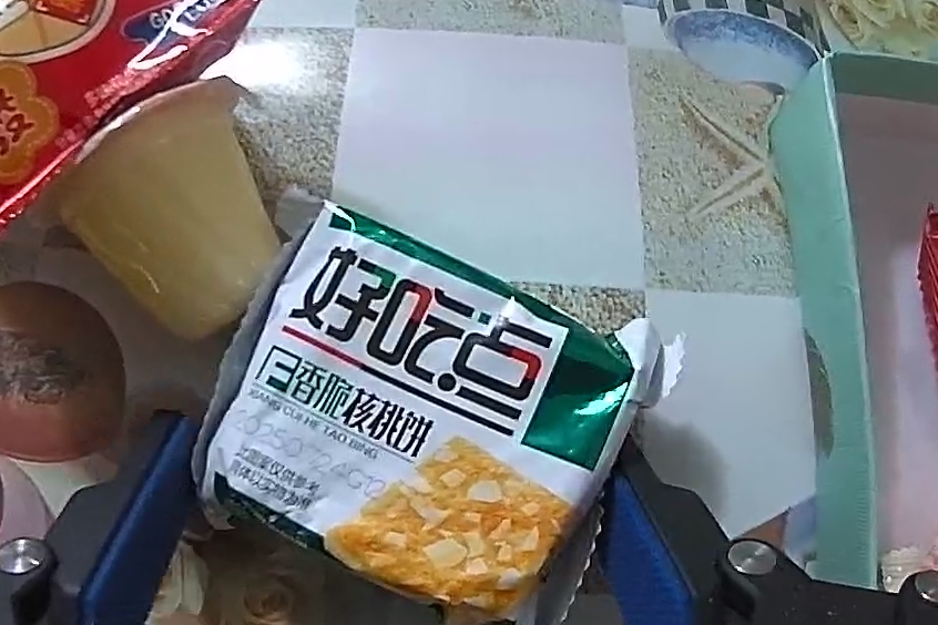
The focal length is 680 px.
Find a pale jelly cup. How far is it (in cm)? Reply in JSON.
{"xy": [165, 223], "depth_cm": 11.3}
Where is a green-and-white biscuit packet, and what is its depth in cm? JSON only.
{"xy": [422, 400], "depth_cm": 10.2}
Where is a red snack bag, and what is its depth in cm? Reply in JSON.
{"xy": [34, 80], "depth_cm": 10.6}
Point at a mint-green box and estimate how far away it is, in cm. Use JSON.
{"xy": [845, 303], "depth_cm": 10.1}
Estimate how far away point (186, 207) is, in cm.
11.3
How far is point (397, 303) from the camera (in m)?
0.108
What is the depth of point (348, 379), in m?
0.104
